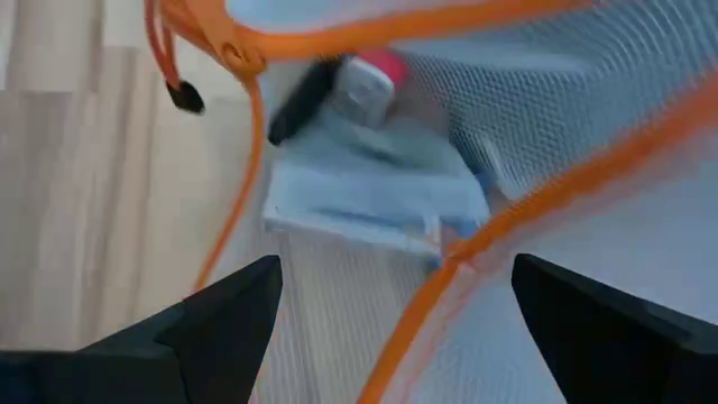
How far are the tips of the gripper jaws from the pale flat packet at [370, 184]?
The pale flat packet at [370, 184] is 10.5 cm away.
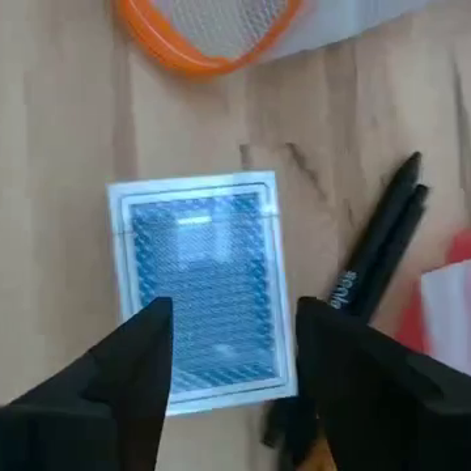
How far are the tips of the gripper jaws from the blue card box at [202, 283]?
The blue card box is 5.7 cm away.
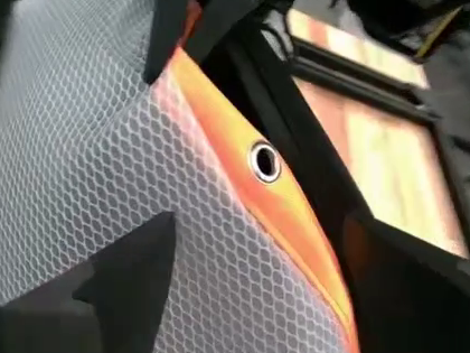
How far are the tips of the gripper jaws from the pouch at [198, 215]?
The pouch at [198, 215] is 1.8 cm away.
